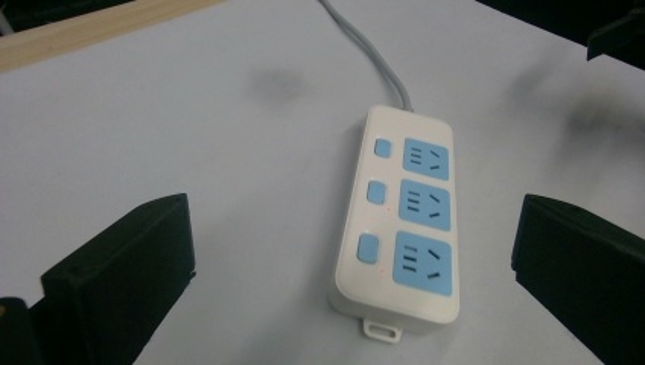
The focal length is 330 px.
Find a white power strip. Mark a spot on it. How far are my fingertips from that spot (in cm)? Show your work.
Where the fingertips would meet: at (352, 201), depth ≈ 11.2 cm
White power strip: at (394, 283), depth ≈ 18.0 cm
Forward = object depth - fingertip depth = 18.0 - 11.2 = 6.8 cm
Right of the fingertips ≈ 3.0 cm
Down from the fingertips ≈ 4.9 cm
Straight-line distance = √(forward² + right² + down²) = √(6.8² + 3.0² + 4.9²) = 8.9 cm
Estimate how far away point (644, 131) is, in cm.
35.5
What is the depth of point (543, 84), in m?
0.39
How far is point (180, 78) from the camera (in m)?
0.30
